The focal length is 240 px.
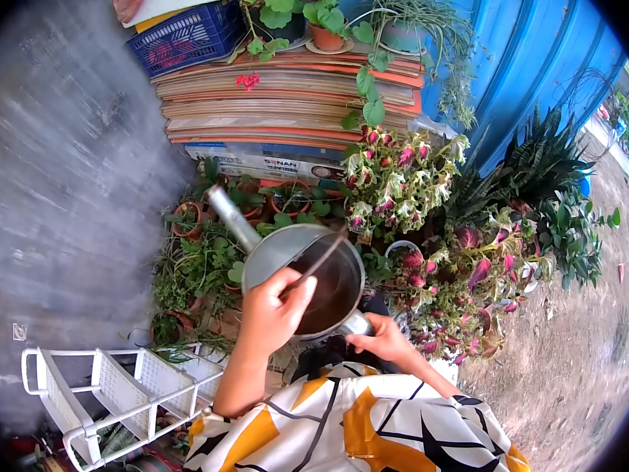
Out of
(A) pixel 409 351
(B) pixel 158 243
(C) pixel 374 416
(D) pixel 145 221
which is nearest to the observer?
(C) pixel 374 416

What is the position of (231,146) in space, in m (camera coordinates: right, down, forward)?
(-0.440, -0.478, 1.169)

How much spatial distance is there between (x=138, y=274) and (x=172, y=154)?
0.744 metres

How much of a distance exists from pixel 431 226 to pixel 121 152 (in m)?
1.694

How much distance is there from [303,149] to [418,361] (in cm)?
104.6

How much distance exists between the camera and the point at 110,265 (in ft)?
2.867

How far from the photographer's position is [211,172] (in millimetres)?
1238

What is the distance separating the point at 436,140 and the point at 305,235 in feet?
4.374

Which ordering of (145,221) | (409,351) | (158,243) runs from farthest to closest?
(158,243)
(145,221)
(409,351)

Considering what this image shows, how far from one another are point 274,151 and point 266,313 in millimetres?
1067

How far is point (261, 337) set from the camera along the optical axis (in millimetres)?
257

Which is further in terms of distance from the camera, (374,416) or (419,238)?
(419,238)

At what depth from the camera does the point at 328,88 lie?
0.765 meters

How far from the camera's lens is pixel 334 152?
1.145m

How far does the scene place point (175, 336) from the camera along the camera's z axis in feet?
3.916

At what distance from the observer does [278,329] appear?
256 mm

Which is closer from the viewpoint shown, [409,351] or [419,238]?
[409,351]

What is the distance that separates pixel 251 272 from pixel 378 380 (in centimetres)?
30.3

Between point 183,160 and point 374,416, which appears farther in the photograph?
point 183,160

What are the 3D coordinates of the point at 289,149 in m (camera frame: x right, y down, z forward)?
(-0.124, -0.433, 1.152)

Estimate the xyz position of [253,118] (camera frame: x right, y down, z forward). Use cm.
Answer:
(-26.9, -53.0, 97.0)

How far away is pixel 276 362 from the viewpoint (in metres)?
1.110

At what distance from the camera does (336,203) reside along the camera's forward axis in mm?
1271
